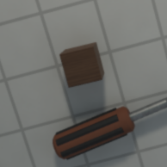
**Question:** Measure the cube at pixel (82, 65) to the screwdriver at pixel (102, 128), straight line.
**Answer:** about 2.6 inches

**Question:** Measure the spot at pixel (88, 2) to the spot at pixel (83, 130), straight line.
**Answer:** about 4.9 inches

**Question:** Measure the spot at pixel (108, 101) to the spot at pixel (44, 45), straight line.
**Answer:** about 3.3 inches

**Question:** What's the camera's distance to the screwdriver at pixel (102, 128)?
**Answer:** about 16.6 inches

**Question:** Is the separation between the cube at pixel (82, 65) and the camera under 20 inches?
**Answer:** yes

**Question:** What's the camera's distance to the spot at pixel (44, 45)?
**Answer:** about 17.2 inches

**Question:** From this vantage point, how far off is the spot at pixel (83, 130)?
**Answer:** about 16.8 inches

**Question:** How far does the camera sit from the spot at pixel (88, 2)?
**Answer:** about 16.6 inches

